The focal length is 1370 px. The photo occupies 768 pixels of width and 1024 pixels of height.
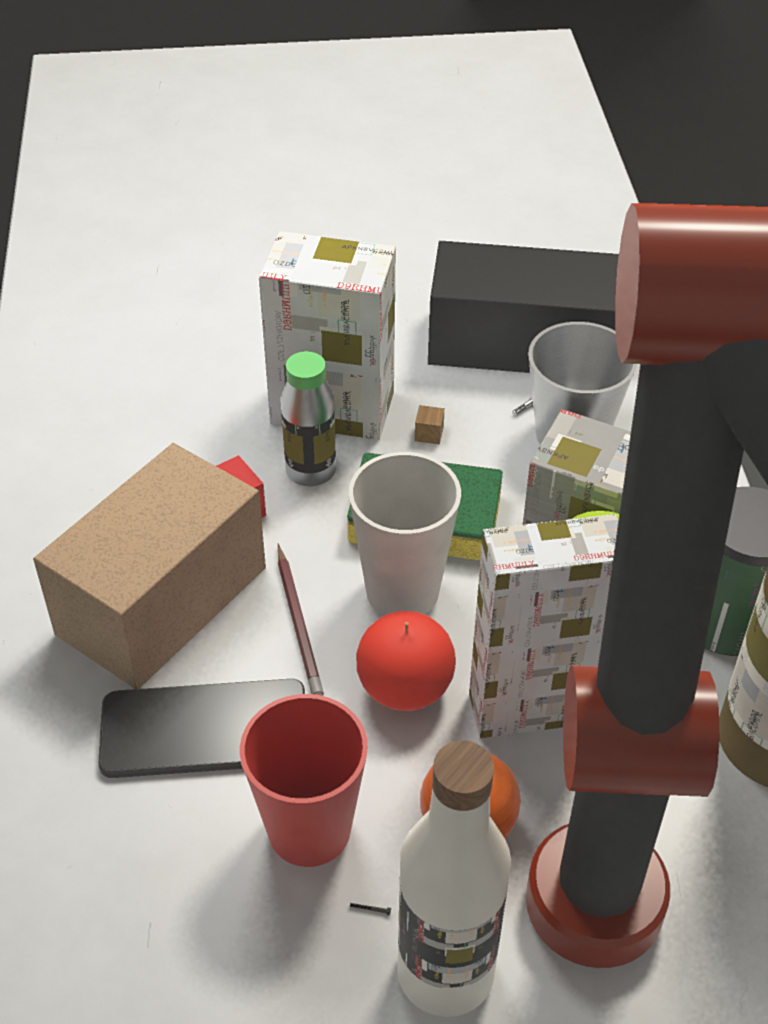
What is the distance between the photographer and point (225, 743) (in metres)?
0.94

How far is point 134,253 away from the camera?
1333 mm

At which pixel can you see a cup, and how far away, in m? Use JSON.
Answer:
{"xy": [404, 504], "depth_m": 1.021}

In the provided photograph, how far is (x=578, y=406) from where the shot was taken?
42.76 inches

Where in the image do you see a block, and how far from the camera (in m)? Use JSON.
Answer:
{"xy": [429, 424], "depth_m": 1.141}

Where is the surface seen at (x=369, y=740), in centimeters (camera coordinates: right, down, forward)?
(-1.0, 15.9, 95.7)

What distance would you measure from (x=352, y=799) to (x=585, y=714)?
20.4 cm

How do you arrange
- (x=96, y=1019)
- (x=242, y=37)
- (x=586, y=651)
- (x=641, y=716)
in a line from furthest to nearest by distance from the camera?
(x=242, y=37), (x=586, y=651), (x=96, y=1019), (x=641, y=716)

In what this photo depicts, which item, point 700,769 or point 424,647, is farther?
point 424,647

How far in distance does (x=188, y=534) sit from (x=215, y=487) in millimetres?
48

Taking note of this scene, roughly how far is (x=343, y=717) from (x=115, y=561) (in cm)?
20.8

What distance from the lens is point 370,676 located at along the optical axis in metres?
0.94

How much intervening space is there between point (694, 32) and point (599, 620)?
2.78 m

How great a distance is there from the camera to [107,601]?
3.040 ft

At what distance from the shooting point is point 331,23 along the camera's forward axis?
130.67 inches

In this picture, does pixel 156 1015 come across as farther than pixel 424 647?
No

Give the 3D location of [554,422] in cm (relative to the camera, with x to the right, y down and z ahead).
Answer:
(13.3, -7.0, 107.0)

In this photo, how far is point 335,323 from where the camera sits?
107.4 cm

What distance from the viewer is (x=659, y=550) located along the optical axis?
0.63m
